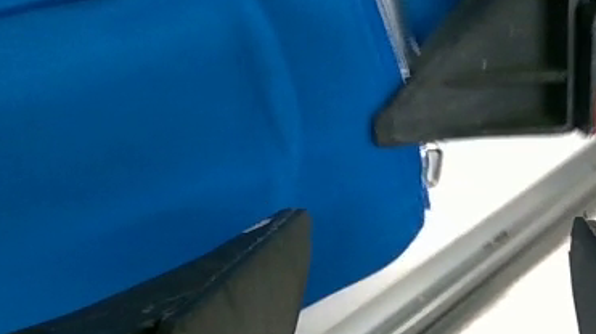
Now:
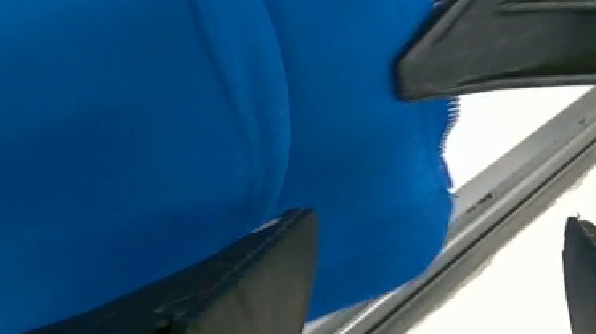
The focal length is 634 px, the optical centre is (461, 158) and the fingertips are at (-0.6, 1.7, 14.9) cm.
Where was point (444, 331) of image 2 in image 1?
out of view
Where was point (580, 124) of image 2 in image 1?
[594, 169]
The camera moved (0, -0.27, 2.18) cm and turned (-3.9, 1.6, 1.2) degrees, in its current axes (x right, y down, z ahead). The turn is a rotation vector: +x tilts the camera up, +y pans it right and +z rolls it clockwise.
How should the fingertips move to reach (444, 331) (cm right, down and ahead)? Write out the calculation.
In image 1: out of view, so can't triangulate
Depth ~ 31.2 cm
Right of the camera = (x - centre x) * depth / focal length = (444 - 461) * 31.2 / 634 = -0.8 cm
Down from the camera = (y - centre y) * depth / focal length = (331 - 158) * 31.2 / 634 = 8.5 cm
Offset = (right, down, depth) - fingertips = (-0.8, 8.5, 31.2) - (-0.6, 1.7, 14.9) = (-0.2, 6.8, 16.3) cm
Would the fingertips close on that exact spot? no
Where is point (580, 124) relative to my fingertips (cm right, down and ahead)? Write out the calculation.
In image 1: (594, 169)
Lens distortion: small
Corrected for the turn = (594, 169) rotated by (3.9, -1.6, -1.2) degrees = (576, 123)
Disparity in x = 576 - 580 = -4 px, too small to triangulate
Depth ~ 40.1 cm
Right of the camera = (x - centre x) * depth / focal length = (580 - 461) * 40.1 / 634 = 7.5 cm
Down from the camera = (y - centre y) * depth / focal length = (124 - 158) * 40.1 / 634 = -2.2 cm
Offset = (right, down, depth) - fingertips = (7.5, -2.2, 40.1) - (-0.6, 1.7, 14.9) = (8.1, -3.9, 25.2) cm
Would the fingertips close on that exact spot? no
